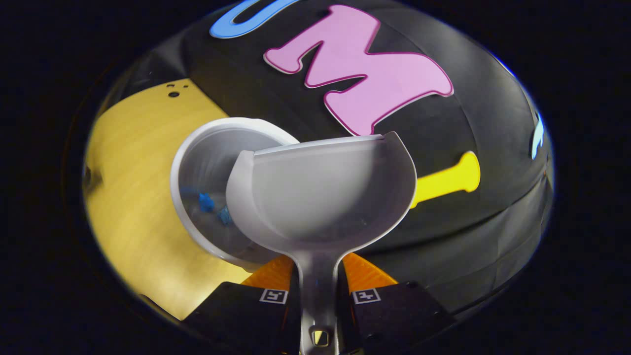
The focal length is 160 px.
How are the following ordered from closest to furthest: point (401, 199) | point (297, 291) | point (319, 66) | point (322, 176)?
point (297, 291) < point (401, 199) < point (322, 176) < point (319, 66)

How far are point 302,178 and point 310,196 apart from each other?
25 millimetres

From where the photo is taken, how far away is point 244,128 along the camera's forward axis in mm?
203

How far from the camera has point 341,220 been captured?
0.154 meters

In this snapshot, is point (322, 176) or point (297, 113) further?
point (297, 113)

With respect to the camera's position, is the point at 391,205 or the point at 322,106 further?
the point at 322,106

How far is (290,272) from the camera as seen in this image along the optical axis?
9.2 cm

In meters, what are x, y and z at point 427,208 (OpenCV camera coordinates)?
(0.420, 0.116, 0.483)

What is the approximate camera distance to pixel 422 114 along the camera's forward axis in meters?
0.270

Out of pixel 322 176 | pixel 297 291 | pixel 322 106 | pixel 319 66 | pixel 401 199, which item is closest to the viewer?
pixel 297 291

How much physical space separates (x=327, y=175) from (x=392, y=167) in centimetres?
7.5

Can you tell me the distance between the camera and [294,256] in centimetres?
10.5

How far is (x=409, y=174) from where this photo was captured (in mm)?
136

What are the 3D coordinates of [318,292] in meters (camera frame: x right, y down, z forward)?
(0.001, 0.081, 0.078)

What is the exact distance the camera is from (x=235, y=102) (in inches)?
17.41

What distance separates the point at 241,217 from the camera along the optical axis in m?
0.131

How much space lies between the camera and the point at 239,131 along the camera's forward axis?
20.1cm

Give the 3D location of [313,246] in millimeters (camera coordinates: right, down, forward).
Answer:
(-2, 67, 131)

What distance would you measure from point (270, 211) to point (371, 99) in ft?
1.069

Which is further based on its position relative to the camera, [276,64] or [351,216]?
[276,64]

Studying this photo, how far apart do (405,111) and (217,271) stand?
61.7 centimetres

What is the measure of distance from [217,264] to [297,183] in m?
0.335

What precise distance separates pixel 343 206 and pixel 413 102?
313 millimetres
